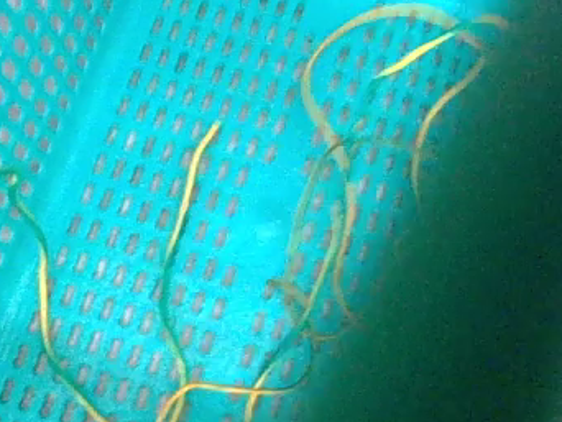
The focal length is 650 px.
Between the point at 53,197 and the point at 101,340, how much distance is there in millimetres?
67

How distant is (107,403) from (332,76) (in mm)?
182

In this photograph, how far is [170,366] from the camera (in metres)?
0.264

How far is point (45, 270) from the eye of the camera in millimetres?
259

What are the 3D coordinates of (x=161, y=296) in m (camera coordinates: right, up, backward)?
(-0.051, -0.036, -0.270)

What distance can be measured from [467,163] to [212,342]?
142mm

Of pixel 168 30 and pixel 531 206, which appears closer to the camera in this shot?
pixel 531 206

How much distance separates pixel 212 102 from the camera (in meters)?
0.305

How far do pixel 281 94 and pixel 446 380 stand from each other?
14.8 centimetres

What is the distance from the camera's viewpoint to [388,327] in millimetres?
278

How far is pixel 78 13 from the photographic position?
0.888ft

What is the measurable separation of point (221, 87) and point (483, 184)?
129 mm

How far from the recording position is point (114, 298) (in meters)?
0.270

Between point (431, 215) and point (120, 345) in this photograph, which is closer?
point (120, 345)

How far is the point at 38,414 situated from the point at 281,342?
4.13 inches

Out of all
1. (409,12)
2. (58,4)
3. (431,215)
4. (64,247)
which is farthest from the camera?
(409,12)

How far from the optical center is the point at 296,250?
0.937 feet

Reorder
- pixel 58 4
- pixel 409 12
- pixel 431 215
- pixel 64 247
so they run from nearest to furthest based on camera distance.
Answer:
1. pixel 58 4
2. pixel 64 247
3. pixel 431 215
4. pixel 409 12

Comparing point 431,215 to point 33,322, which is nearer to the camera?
point 33,322

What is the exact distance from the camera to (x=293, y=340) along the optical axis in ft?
0.896

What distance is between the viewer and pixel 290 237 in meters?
0.287

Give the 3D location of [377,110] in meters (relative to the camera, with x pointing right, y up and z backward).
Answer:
(0.045, 0.047, -0.311)

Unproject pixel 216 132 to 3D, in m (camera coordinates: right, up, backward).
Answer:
(-0.030, 0.036, -0.297)
